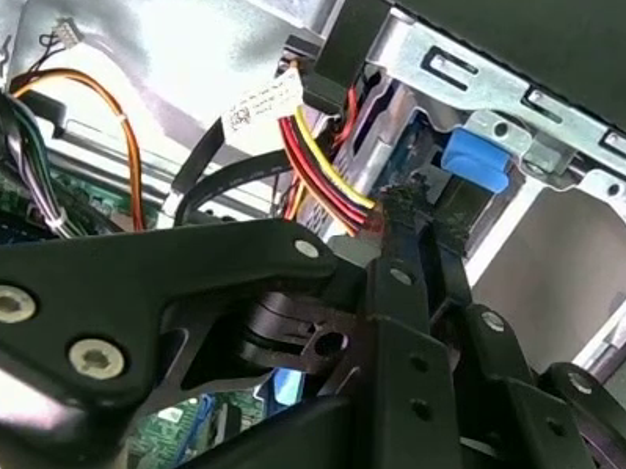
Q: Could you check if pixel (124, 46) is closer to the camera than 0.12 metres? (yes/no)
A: No.
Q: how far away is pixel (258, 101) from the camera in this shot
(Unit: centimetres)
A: Approximately 16.5 centimetres.
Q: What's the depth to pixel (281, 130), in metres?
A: Approximately 0.168 metres.
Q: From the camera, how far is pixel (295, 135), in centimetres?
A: The depth is 16.4 centimetres.
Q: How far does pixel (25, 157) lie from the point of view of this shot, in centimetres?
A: 23.2 centimetres or so.
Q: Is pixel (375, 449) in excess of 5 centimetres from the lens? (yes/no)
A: Yes.
